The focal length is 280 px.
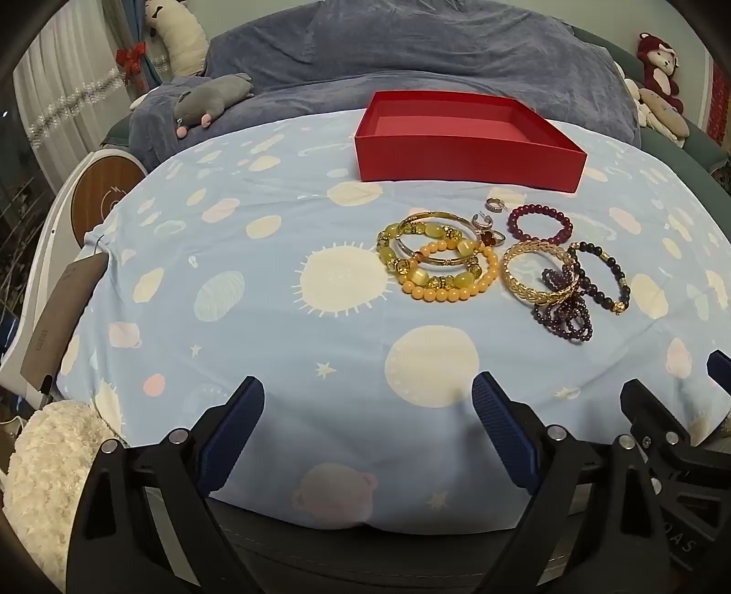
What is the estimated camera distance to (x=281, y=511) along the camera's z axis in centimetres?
10.3

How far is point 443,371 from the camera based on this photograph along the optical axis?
14.1 cm

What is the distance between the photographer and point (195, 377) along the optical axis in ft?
0.500

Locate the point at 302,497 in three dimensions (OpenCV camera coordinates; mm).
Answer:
(-30, 95, 107)

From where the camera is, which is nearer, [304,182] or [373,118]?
[304,182]

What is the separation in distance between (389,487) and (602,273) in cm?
21.5

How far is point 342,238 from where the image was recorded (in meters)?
0.214

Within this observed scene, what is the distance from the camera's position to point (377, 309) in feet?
0.560

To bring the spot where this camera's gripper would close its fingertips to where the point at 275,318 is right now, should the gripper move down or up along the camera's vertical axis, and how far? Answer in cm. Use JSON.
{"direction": "up", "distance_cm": 2.1}

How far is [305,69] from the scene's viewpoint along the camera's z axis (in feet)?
3.327

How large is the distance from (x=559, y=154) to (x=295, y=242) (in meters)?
0.266

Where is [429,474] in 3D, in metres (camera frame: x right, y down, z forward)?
(0.029, 0.081, 0.109)

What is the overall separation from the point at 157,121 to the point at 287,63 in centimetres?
69.5

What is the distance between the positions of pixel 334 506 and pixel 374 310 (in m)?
0.113

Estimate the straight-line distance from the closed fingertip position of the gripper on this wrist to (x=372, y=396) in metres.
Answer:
0.018

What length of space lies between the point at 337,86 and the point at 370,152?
93.6cm

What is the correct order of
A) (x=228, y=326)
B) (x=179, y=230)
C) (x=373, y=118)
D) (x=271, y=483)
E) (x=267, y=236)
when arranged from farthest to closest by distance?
(x=373, y=118) > (x=179, y=230) > (x=267, y=236) > (x=228, y=326) > (x=271, y=483)

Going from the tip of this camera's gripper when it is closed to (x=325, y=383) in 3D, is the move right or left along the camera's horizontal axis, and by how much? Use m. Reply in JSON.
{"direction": "left", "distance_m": 0.021}

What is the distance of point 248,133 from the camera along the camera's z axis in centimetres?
46.7

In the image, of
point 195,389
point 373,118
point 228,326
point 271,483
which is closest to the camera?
point 271,483

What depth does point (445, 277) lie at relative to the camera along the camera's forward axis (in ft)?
0.567

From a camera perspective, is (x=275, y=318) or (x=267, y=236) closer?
(x=275, y=318)

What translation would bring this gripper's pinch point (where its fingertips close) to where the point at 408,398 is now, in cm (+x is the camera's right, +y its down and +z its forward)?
(2.2, 1.6, 0.4)

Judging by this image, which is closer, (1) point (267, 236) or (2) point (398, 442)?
(2) point (398, 442)

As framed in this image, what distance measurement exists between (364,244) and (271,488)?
0.564 feet

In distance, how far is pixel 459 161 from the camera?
9.23 inches

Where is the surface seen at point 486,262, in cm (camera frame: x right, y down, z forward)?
(8.5, -2.4, 18.5)
